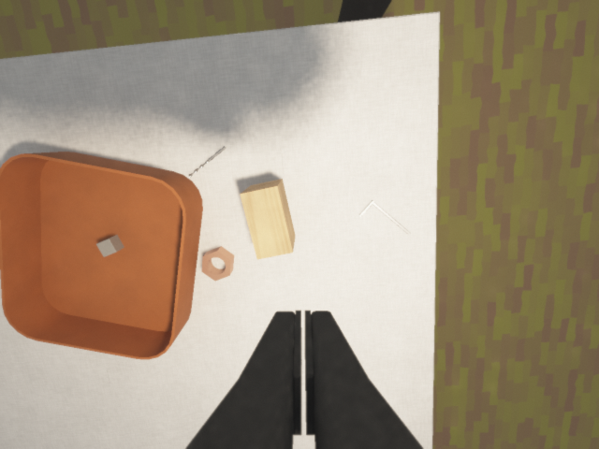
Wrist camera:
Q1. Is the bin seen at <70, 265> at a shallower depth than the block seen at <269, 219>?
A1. No

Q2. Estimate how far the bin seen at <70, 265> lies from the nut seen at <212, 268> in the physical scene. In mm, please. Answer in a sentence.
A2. Measured point to point, the nut seen at <212, 268> and the bin seen at <70, 265> are 206mm apart.

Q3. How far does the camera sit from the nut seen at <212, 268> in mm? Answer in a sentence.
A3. Relative to the camera, the nut seen at <212, 268> sits at a depth of 459mm.

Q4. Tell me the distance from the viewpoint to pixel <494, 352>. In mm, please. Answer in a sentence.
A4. The camera is separated from pixel <494, 352> by 1377mm.

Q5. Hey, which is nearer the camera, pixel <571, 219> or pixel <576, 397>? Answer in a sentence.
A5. Of pixel <571, 219> and pixel <576, 397>, the shallower in depth is pixel <571, 219>.

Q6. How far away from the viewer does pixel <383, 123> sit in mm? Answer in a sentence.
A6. Pixel <383, 123> sits 412mm from the camera.

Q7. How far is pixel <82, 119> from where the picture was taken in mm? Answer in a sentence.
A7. From the look of it, pixel <82, 119> is 422mm from the camera.

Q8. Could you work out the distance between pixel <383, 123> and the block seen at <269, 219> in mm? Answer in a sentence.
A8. The vector from pixel <383, 123> to the block seen at <269, 219> has a length of 187mm.

